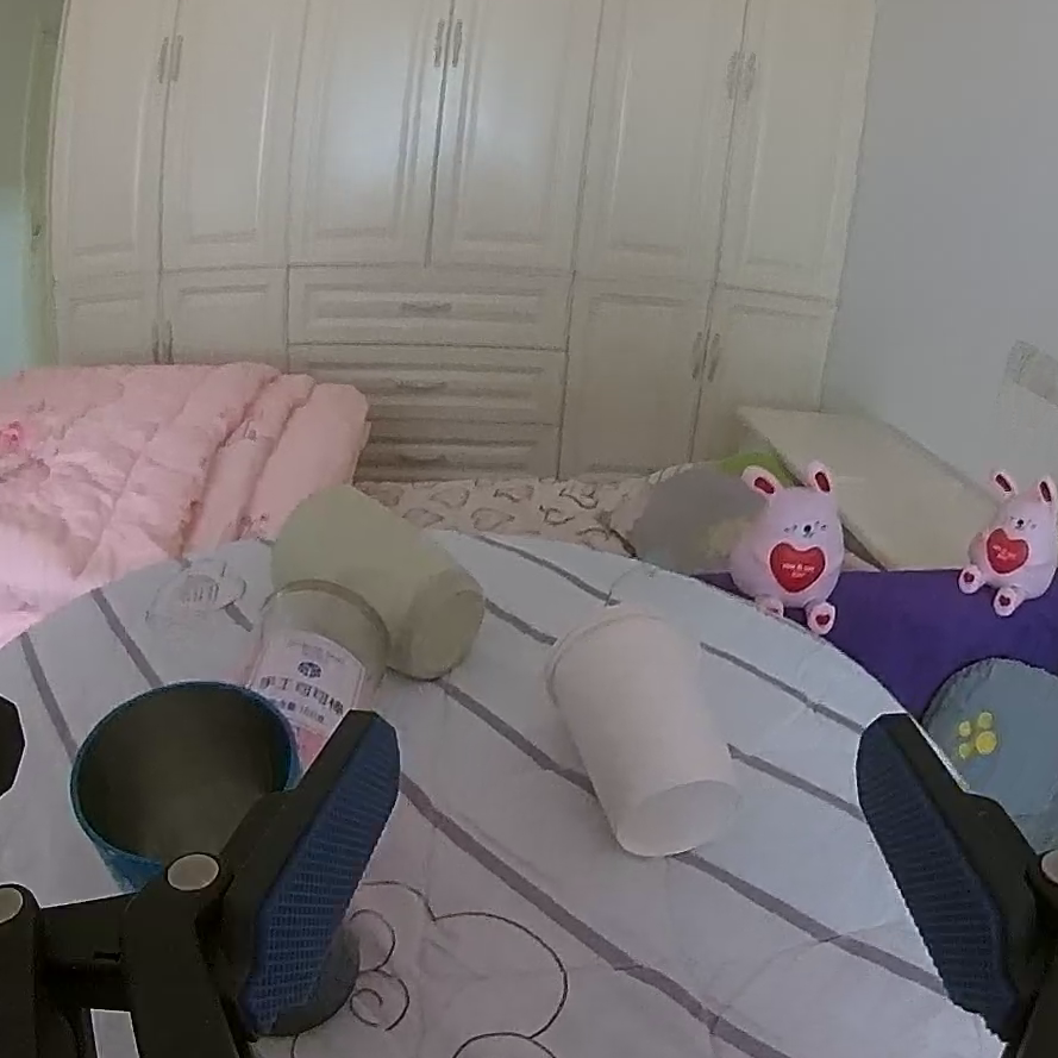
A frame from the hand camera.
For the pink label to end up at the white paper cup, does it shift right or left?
Right.
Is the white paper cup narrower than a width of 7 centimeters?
Yes.
